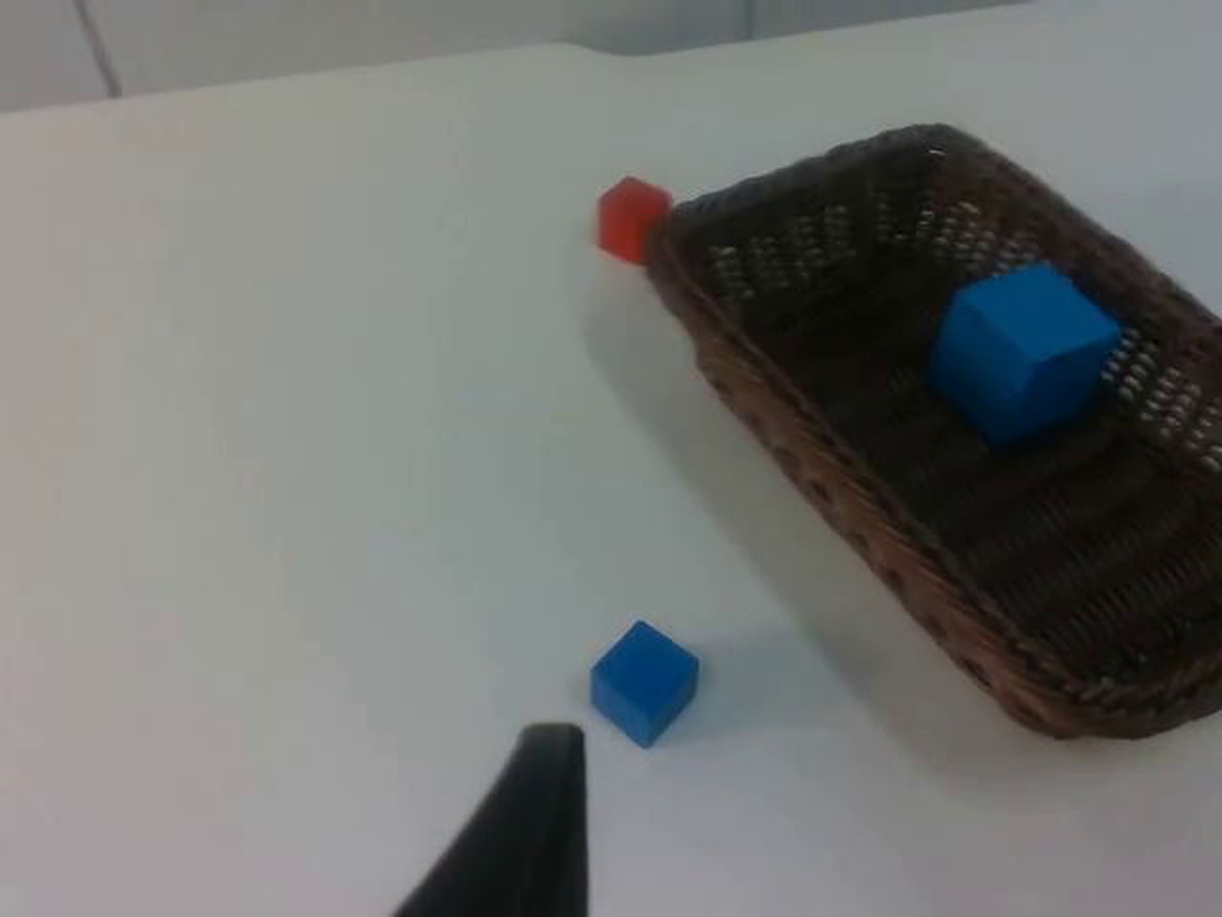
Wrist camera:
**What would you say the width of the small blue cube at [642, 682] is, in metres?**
I'd put it at 0.03 m.

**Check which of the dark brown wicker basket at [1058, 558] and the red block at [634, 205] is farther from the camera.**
The red block is further.

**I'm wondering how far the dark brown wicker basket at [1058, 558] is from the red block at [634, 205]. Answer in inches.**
Somewhere around 10 in.

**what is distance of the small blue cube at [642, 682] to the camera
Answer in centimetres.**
42 cm.

